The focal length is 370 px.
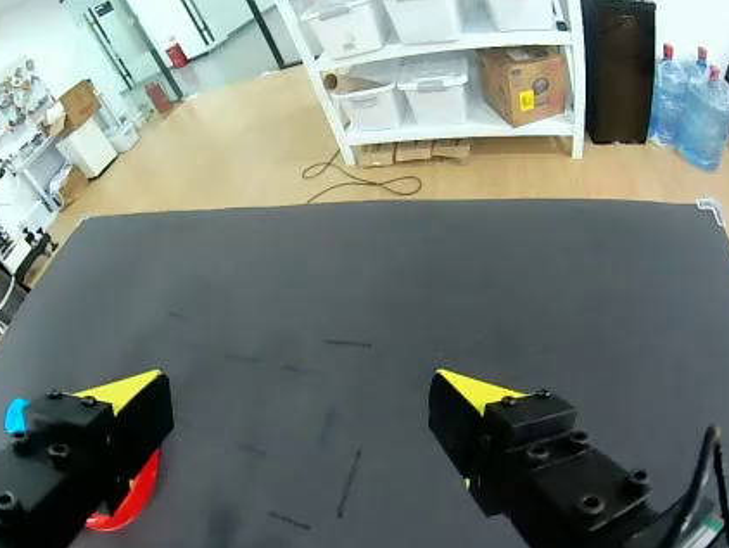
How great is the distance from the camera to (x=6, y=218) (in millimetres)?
2741

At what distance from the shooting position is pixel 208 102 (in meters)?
3.410

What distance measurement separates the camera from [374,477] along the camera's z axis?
0.246m

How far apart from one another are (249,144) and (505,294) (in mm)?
2374

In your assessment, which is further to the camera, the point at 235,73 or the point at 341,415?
the point at 235,73

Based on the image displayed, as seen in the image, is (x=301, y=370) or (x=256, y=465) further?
(x=301, y=370)

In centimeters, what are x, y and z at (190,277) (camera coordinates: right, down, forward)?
(-22.8, 0.7, 44.5)

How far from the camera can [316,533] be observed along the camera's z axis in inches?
8.83

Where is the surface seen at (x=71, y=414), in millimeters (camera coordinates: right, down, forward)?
(-64, 34, 58)

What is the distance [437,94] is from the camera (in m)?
1.309

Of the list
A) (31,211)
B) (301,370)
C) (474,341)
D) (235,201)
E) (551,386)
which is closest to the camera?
(551,386)

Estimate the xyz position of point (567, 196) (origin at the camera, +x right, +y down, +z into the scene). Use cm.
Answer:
(80.5, -28.5, 125.2)

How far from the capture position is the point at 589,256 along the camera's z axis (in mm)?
310

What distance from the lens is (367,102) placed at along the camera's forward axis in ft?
4.648

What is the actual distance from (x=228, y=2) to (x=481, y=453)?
457.4cm

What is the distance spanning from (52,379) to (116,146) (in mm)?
4498

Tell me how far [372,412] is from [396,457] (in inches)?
1.73

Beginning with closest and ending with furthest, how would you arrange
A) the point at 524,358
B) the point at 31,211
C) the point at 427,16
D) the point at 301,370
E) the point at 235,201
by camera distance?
the point at 524,358
the point at 301,370
the point at 427,16
the point at 235,201
the point at 31,211

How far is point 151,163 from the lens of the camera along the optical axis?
2858 millimetres

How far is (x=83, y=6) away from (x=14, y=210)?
3.020 m

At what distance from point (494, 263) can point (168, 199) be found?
8.001ft

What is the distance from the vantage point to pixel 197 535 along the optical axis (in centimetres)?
23.2

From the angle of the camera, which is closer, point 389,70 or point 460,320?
point 460,320
